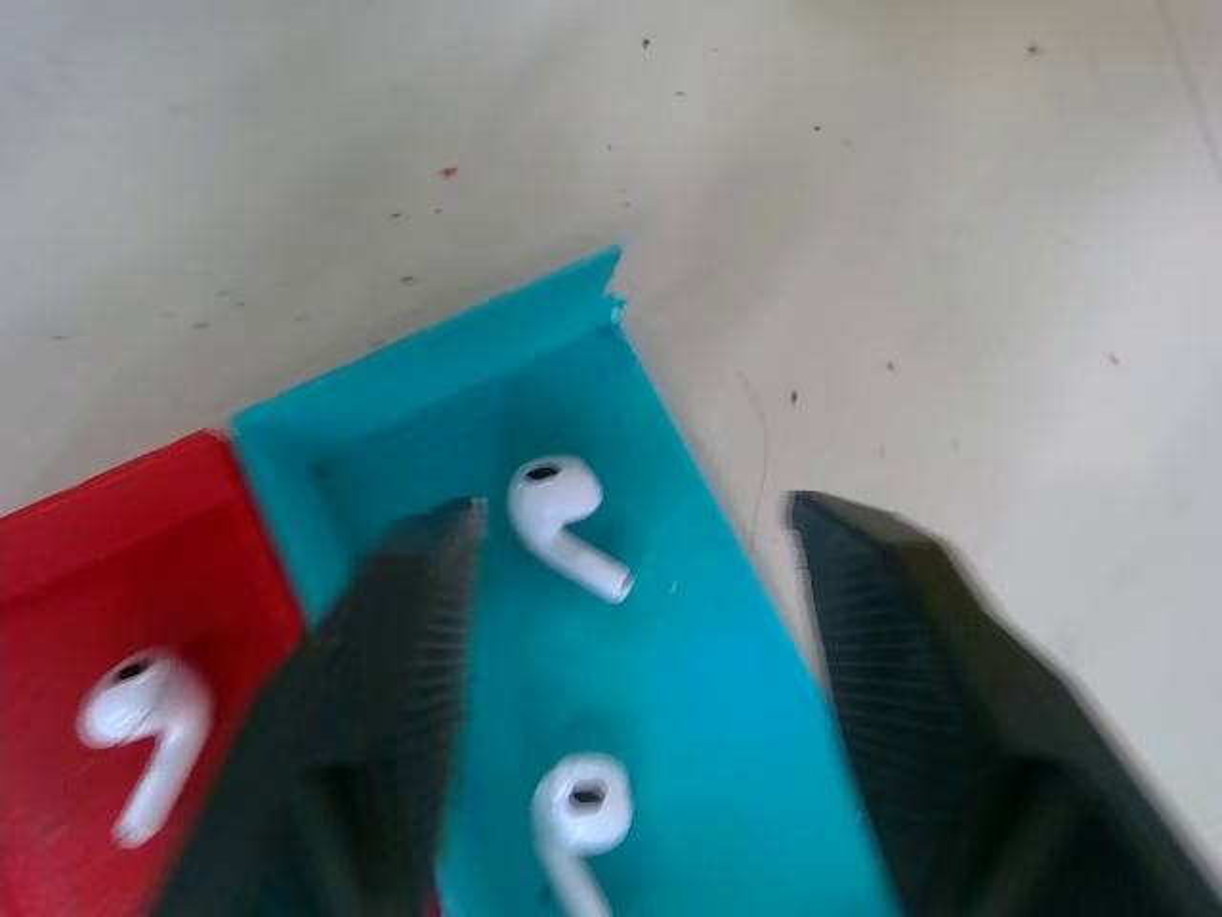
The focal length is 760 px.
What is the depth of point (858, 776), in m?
0.081
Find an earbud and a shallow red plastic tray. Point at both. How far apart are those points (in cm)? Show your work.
Earbud: at (554, 491), depth ≈ 14.7 cm
Shallow red plastic tray: at (104, 553), depth ≈ 15.0 cm
Gap in the image plane ≈ 9.1 cm
Depth gap = 15.0 - 14.7 = 0.3 cm
Distance = √(gap in the image plane² + depth gap²) = √(9.1² + 0.3²) = 9.1 cm
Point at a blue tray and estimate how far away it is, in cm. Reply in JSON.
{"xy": [697, 629], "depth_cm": 15.8}
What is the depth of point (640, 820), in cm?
14.9
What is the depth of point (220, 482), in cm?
14.8
